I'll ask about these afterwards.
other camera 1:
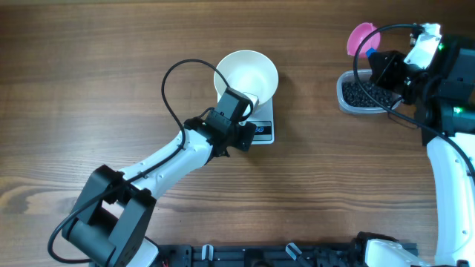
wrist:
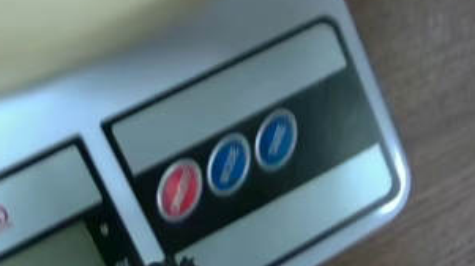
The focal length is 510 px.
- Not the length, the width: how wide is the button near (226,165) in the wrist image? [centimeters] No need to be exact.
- 1cm
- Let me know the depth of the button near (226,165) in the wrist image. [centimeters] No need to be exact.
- 13cm
